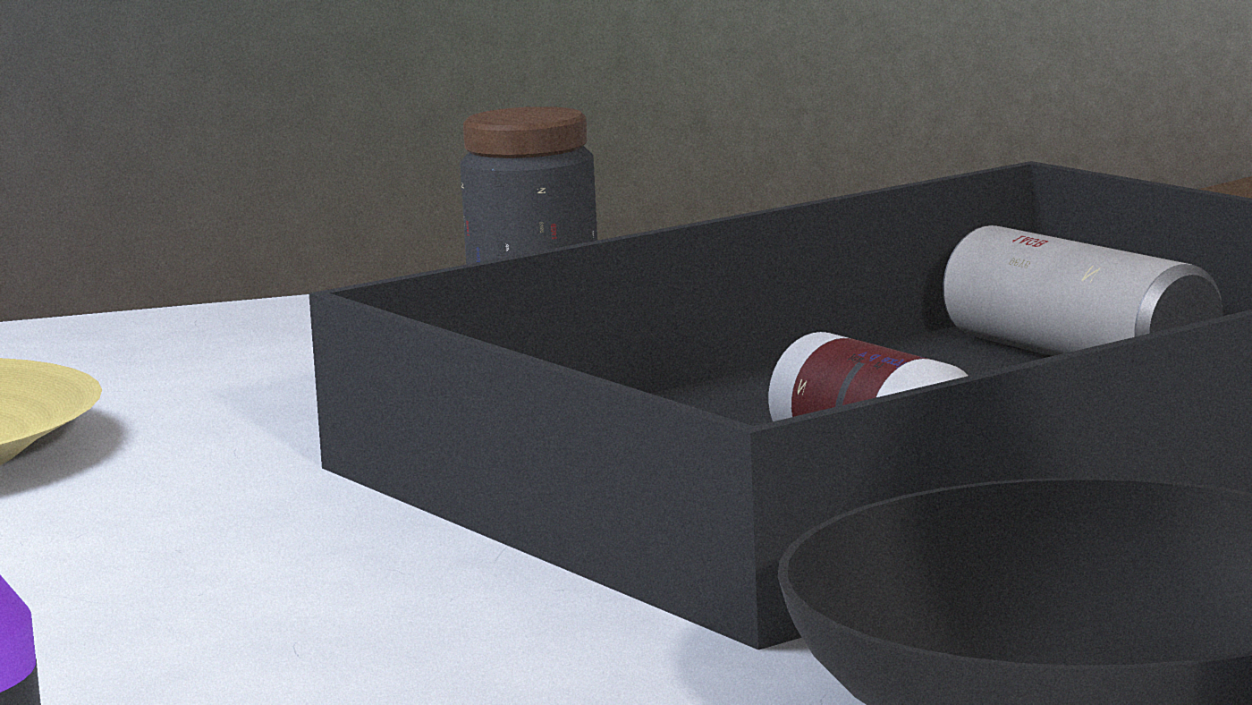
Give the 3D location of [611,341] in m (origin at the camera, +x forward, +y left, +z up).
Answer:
(1.260, 0.007, 0.005)

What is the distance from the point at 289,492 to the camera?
1.160 m

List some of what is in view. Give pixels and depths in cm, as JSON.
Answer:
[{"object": "can", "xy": [1068, 292], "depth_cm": 126.4}]

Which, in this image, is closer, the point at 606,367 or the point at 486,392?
the point at 486,392

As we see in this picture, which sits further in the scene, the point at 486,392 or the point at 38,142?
the point at 38,142

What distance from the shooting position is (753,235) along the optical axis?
4.249ft

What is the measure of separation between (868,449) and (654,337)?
31.8 cm

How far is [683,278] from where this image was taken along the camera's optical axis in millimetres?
1277

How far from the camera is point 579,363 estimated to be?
4.107 feet

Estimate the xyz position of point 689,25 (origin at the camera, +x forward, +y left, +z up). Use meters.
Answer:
(4.577, -0.102, 0.523)

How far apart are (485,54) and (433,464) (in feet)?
10.640

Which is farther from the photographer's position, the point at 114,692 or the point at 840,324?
the point at 840,324

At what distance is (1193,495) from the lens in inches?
36.87

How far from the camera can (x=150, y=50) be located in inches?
154.96

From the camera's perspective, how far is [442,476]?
1.109m

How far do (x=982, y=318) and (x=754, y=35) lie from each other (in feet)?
11.141

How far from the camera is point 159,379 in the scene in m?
1.357

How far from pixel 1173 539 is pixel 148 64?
3147 mm
